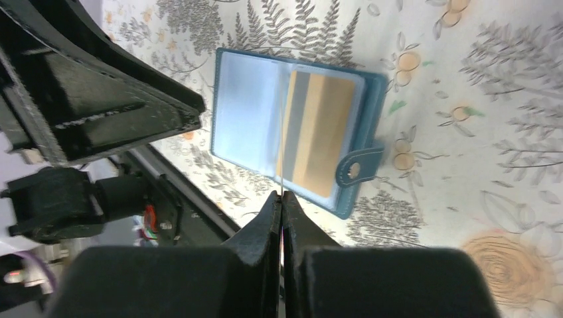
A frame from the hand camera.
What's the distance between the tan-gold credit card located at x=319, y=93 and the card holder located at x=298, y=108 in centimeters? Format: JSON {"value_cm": 2.2}
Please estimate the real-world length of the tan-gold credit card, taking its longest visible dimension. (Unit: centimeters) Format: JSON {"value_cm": 8.4}
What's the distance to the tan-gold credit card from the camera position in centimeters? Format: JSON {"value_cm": 20.3}
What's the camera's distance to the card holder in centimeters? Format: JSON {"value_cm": 21.7}
